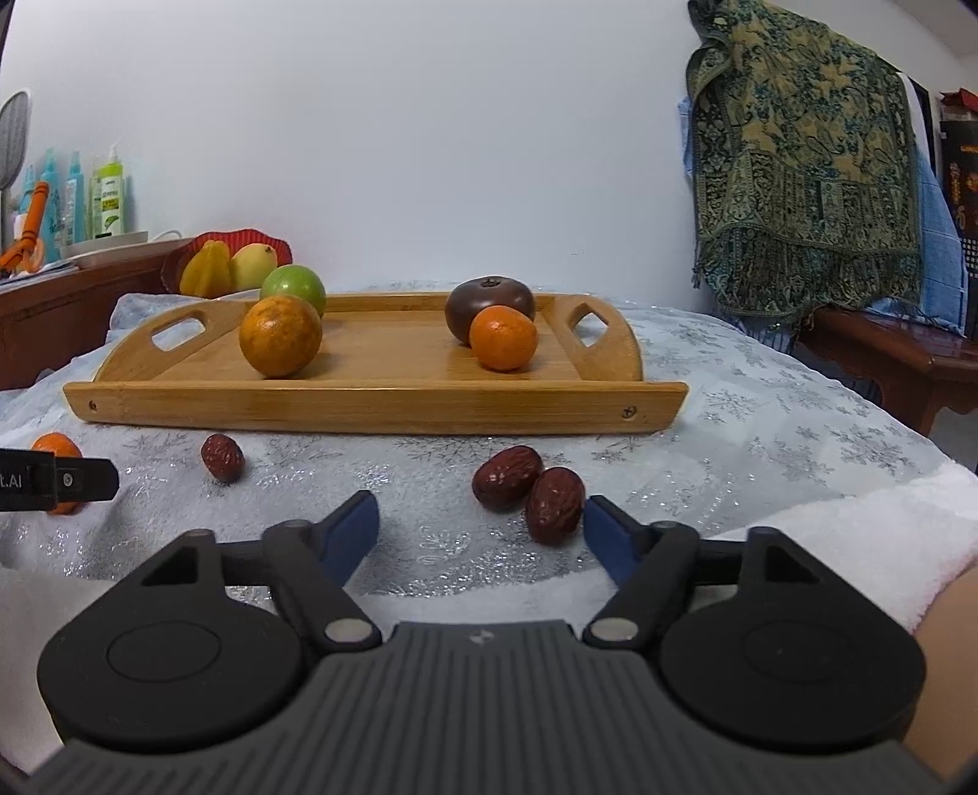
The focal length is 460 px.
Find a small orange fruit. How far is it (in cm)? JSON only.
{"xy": [500, 332], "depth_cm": 27.1}
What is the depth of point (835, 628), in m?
0.046
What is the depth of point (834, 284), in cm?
62.5
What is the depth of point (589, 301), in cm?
36.4
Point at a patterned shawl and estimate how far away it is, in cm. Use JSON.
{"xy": [802, 133], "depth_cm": 58.5}
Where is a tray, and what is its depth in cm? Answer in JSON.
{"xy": [395, 388], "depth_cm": 21.2}
